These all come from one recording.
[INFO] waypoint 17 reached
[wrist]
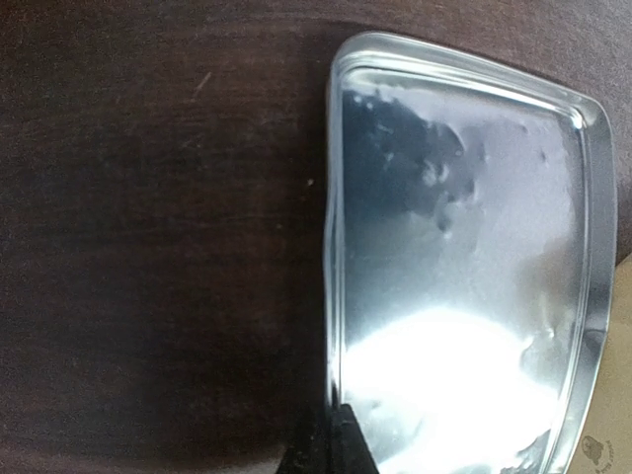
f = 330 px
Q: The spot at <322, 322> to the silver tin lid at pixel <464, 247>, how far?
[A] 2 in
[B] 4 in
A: [A] 2 in
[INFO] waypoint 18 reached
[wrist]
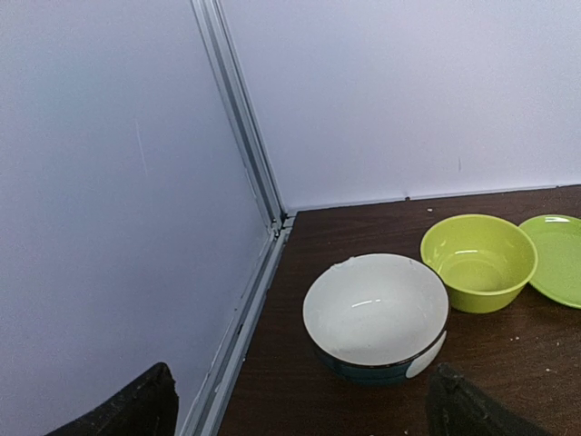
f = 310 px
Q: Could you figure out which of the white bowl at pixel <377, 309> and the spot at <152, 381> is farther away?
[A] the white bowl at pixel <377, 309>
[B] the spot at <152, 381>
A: [A] the white bowl at pixel <377, 309>
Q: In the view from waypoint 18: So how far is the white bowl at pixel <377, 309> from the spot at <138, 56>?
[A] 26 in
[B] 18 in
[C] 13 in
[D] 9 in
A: [C] 13 in
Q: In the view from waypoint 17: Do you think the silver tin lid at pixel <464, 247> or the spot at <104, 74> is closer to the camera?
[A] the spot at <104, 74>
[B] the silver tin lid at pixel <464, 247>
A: [A] the spot at <104, 74>
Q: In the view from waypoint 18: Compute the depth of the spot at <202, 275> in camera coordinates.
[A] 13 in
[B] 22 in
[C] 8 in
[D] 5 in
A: [A] 13 in
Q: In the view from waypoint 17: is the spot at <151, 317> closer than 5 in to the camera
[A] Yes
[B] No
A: [A] Yes
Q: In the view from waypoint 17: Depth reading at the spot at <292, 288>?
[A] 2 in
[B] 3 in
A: [B] 3 in
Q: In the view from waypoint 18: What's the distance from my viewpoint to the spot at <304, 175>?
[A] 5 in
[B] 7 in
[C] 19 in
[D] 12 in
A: [C] 19 in
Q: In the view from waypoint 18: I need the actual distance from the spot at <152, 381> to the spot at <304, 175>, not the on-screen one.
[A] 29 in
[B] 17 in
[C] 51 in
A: [B] 17 in
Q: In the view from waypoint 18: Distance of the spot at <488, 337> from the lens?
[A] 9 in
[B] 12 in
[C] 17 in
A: [A] 9 in
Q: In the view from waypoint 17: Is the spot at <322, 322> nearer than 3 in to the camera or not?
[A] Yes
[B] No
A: [B] No
